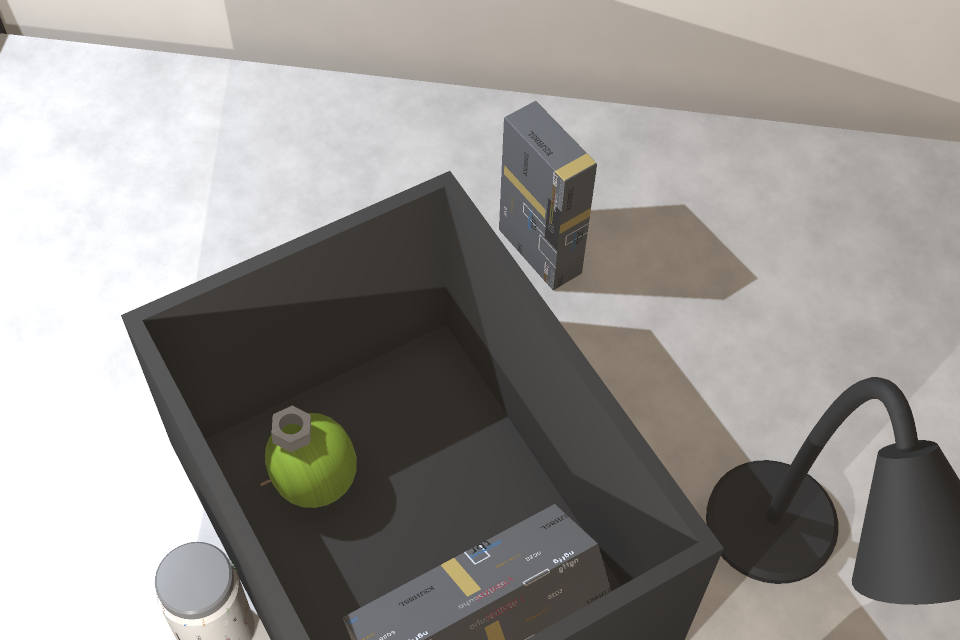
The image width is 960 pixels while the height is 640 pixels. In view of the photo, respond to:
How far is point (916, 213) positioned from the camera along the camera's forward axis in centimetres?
139.6

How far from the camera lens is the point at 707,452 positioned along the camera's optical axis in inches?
48.79

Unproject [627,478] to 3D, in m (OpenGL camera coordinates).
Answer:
(0.115, -0.123, -1.030)

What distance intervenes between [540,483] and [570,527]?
0.12 metres

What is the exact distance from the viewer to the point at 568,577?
107.6cm

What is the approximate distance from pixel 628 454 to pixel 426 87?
2.047ft

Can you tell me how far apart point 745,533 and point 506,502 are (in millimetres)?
215

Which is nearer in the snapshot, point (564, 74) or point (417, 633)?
point (417, 633)

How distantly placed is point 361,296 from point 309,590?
0.863 ft

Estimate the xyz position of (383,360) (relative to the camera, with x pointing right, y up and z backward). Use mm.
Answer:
(-94, -39, -1285)

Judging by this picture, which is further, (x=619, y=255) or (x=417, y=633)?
(x=619, y=255)

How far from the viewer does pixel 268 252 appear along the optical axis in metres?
1.09

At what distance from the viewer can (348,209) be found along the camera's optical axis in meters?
1.39

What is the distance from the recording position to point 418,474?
121.9 cm

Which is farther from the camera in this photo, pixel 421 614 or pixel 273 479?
pixel 273 479

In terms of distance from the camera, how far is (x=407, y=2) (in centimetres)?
142.3

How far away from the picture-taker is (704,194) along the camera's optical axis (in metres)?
1.41
